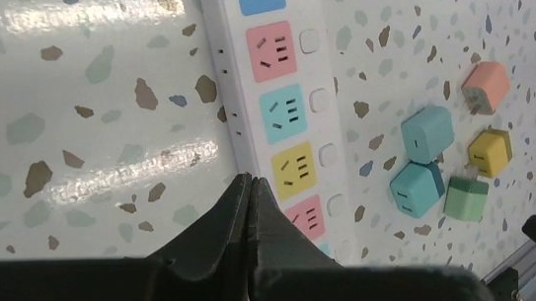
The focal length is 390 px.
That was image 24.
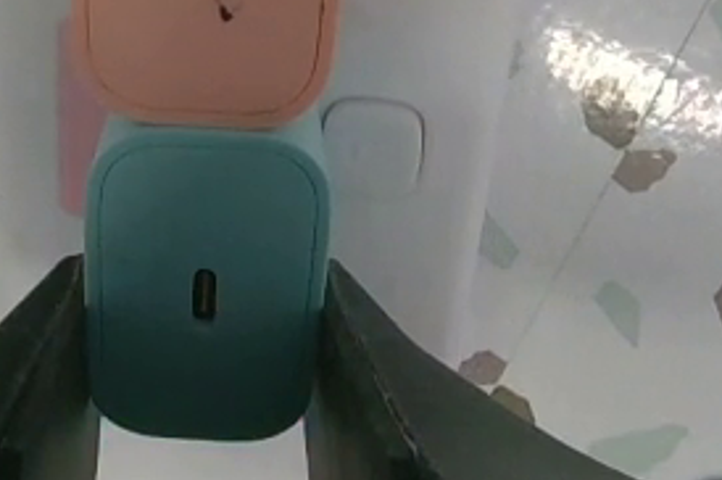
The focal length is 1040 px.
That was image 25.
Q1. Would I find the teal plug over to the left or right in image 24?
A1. right

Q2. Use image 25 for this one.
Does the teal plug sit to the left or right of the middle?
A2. left

